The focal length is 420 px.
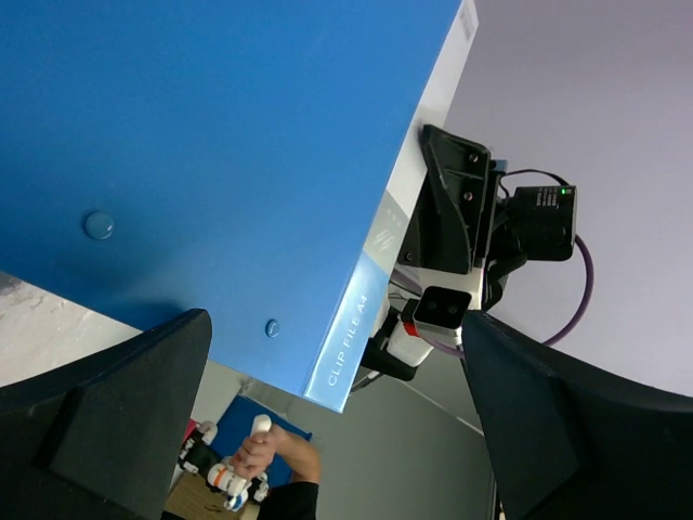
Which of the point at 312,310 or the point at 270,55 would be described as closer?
the point at 270,55

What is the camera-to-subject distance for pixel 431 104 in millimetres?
281

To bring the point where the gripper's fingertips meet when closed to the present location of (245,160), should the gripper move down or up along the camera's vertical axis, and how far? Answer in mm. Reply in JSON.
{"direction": "up", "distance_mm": 58}

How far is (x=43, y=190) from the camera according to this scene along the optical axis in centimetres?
11.4

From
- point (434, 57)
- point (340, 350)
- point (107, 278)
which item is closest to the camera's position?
point (107, 278)

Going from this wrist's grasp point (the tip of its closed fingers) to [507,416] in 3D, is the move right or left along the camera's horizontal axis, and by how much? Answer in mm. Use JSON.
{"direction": "right", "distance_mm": 45}

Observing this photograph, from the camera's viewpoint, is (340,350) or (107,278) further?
(340,350)

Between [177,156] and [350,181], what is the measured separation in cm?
9.4

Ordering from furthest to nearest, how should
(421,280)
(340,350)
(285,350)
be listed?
(421,280), (340,350), (285,350)

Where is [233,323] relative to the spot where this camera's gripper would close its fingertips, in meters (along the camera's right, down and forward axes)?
(-0.041, 0.007, 0.020)

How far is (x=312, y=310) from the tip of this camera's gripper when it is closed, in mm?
57

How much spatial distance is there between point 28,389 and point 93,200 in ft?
0.216

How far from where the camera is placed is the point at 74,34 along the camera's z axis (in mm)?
117

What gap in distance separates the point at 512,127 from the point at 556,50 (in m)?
0.118

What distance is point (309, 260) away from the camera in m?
0.200

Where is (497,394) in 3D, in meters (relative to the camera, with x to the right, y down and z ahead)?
(0.039, 0.034, 0.111)

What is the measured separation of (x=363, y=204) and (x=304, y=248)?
49mm

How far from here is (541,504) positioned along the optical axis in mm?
86

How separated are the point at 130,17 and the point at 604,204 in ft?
2.390

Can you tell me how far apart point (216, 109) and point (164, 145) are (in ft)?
0.084

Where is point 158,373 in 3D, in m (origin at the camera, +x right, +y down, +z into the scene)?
(-0.050, 0.028, 0.111)

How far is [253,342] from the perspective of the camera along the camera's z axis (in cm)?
17.9

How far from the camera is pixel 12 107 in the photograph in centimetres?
10.7

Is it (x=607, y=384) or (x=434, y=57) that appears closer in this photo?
(x=607, y=384)

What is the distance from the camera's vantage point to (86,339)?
0.356m

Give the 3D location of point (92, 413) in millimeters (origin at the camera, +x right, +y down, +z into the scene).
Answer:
(-51, 29, 83)

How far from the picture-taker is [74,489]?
3.07 inches
